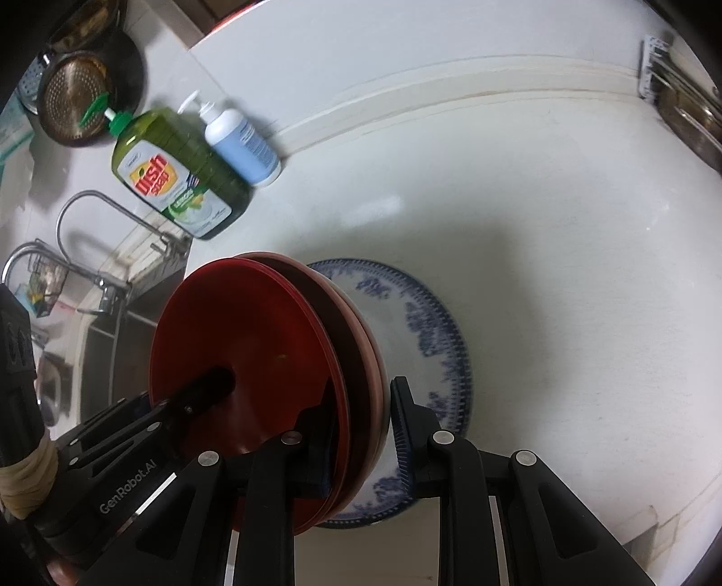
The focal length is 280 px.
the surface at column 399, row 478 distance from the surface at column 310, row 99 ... 44.7 centimeters.
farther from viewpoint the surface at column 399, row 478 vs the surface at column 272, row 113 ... The surface at column 272, row 113.
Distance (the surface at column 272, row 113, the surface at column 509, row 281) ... 38.1 centimeters.
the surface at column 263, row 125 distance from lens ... 33.0 centimeters.
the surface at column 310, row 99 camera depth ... 30.6 centimeters.
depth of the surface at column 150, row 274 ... 46.3 centimeters.
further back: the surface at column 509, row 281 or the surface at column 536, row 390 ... The surface at column 509, row 281.
